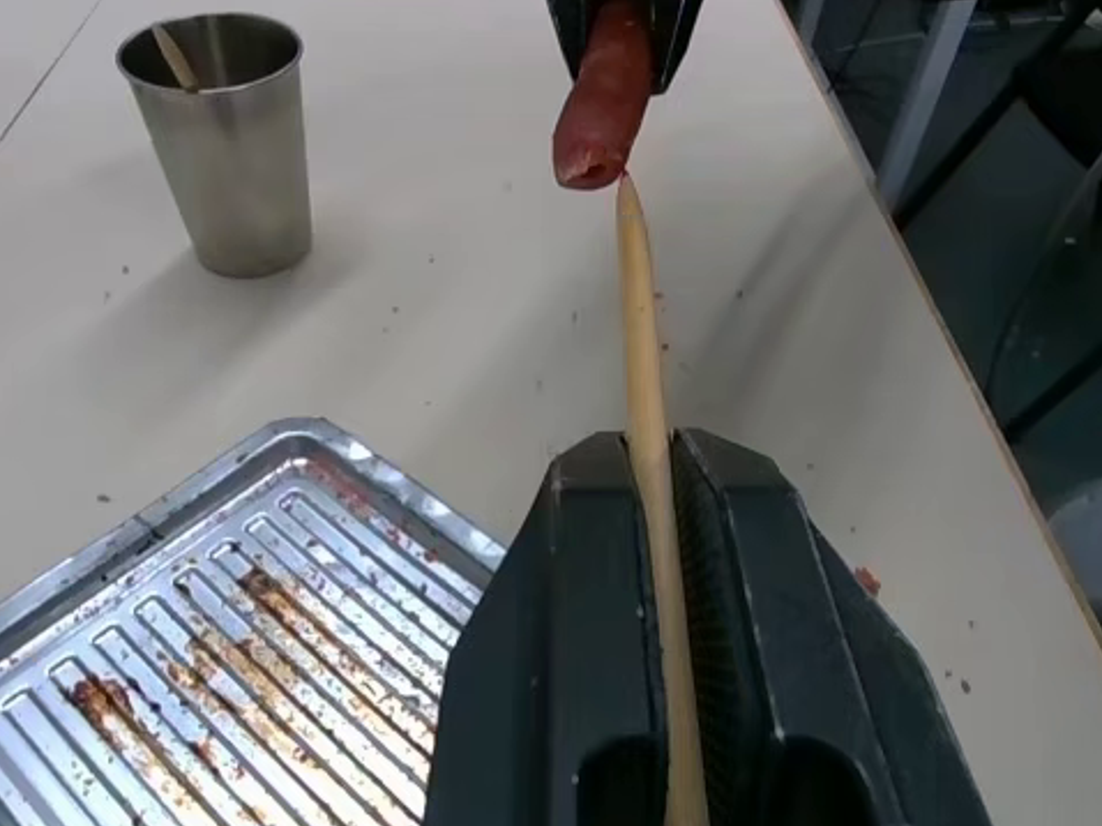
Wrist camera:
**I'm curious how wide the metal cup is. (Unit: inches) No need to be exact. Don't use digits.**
two inches

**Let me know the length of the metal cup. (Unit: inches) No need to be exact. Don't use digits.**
four inches

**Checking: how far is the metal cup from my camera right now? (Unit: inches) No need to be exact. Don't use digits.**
thirteen inches

